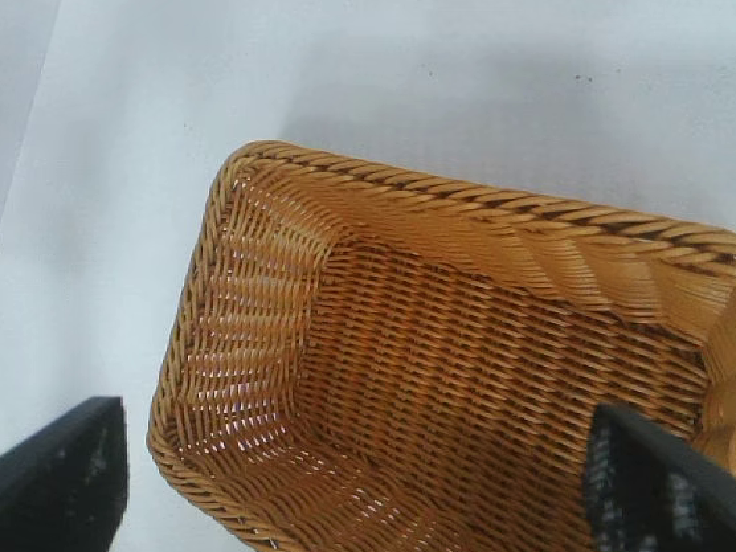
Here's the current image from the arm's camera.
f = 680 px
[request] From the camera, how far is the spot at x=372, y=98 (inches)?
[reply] 16.5 inches
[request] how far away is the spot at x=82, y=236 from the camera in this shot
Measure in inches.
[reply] 23.2 inches
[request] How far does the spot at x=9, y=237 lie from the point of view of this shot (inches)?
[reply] 26.1 inches
